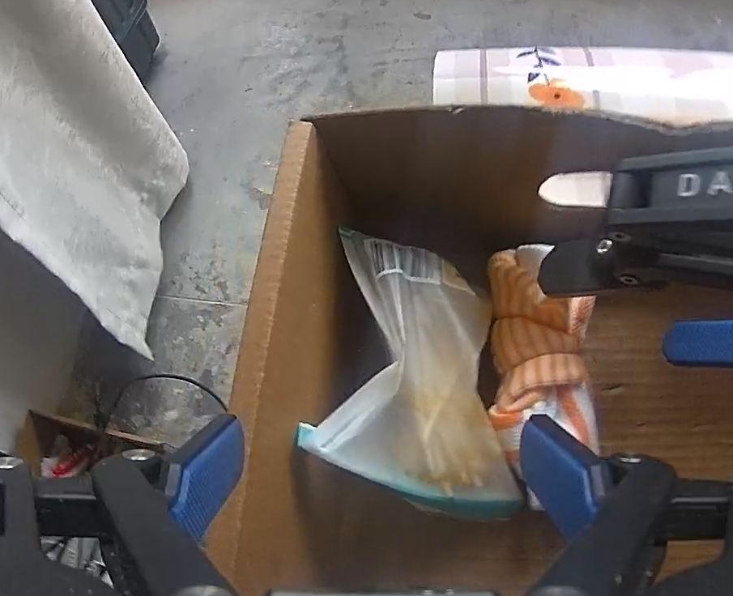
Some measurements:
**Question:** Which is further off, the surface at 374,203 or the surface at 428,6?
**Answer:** the surface at 428,6

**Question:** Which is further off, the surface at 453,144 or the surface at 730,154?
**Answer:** the surface at 453,144

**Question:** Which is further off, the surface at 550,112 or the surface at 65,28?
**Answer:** the surface at 65,28

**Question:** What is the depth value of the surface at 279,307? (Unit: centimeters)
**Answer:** 22.2 centimeters

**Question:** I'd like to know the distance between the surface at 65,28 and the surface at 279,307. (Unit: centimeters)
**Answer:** 57.9 centimeters

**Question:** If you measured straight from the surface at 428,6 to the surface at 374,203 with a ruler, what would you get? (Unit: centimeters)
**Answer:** 86.9 centimeters

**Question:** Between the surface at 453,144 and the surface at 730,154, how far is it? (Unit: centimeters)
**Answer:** 14.4 centimeters

